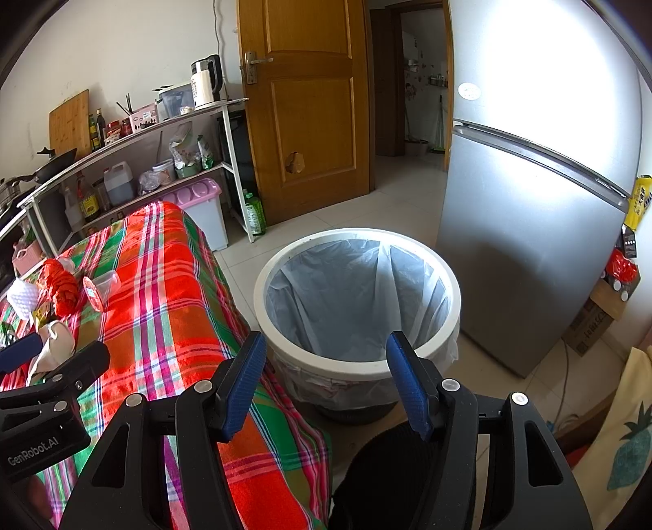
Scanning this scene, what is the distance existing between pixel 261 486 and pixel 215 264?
0.38m

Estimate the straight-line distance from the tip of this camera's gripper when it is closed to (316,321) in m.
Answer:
0.26

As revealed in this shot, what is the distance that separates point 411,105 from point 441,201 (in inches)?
70.31

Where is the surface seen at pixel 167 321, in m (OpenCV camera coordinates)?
(-0.139, 0.042, 0.189)

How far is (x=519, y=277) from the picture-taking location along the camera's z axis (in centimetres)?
46.7

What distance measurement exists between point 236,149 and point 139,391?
129.9cm

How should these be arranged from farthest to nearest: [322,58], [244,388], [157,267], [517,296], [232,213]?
[232,213] → [322,58] → [517,296] → [157,267] → [244,388]

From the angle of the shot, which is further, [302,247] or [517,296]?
[517,296]

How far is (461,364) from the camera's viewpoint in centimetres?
63.9

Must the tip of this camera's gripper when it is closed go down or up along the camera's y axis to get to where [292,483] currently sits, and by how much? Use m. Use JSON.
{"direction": "down", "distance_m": 0.109}

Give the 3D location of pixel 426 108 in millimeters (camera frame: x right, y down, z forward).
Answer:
(1357, -2198, 2583)

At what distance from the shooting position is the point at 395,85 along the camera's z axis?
215.3 centimetres

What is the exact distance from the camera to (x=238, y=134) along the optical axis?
1.11 metres

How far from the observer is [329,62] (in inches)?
39.08

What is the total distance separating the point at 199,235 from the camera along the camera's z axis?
0.46 metres

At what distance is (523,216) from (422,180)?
171.0 centimetres

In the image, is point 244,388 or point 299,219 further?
point 299,219

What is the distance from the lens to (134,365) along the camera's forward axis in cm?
15.1

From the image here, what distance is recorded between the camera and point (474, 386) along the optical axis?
1.895 feet

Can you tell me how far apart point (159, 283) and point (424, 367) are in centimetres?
26.2

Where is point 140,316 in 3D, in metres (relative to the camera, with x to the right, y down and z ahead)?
(-0.178, 0.040, 0.194)

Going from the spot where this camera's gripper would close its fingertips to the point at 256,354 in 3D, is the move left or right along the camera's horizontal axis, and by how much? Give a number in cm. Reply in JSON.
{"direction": "left", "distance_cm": 3.0}

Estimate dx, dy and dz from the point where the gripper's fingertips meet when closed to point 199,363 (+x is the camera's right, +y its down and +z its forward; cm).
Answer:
(-9.2, 2.8, 3.0)

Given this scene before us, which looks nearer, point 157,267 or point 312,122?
point 157,267

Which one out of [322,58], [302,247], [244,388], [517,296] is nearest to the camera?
[244,388]

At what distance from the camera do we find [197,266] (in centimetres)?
29.2

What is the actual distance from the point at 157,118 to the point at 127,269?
3.323 ft
